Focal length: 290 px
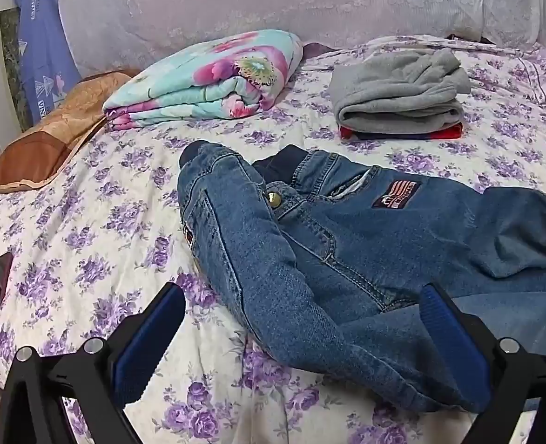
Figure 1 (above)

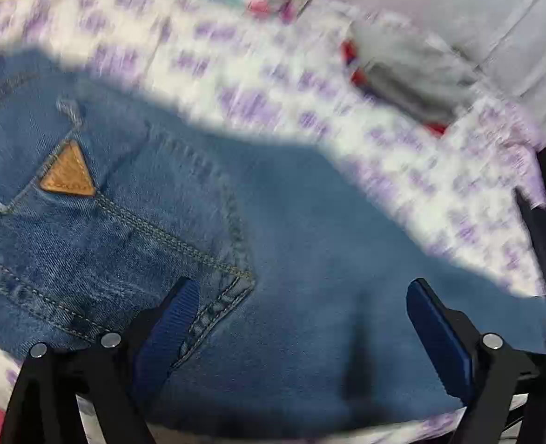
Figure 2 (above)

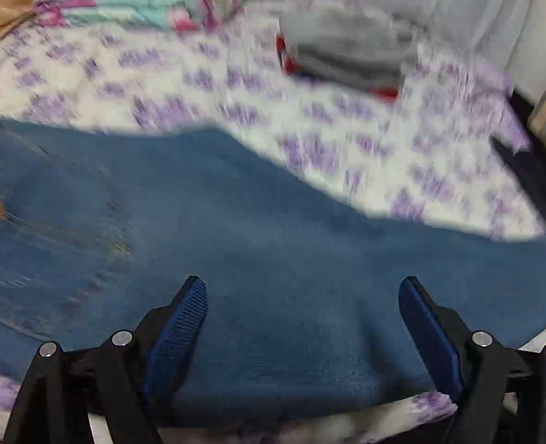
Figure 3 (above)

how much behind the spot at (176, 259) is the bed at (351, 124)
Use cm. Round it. 21 cm
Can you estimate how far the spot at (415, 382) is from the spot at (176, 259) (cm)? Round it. 14 cm
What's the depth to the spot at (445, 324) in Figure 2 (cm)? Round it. 8 cm
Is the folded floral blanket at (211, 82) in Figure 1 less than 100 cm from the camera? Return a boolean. true
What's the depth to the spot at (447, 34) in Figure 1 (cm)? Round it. 58 cm
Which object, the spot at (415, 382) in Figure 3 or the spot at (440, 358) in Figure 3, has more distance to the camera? the spot at (415, 382) in Figure 3
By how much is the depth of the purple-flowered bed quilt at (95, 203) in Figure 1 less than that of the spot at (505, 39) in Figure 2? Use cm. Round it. 17 cm
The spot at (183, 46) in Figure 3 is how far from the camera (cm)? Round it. 34 cm
